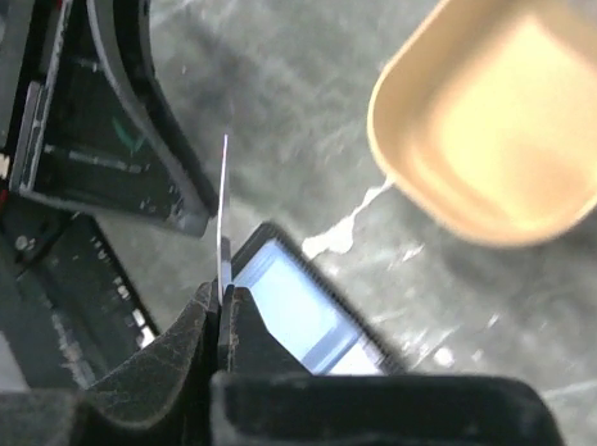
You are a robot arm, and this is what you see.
Operator: By how much should the gripper move forward to bring its tips level with the tan tray seen at (524, 112)? In centimetres, please. Round it. Leave out the unit.
Robot: 12
Operator: Is the tan tray seen at (524, 112) to your left, gripper-wise?
Robot: nope
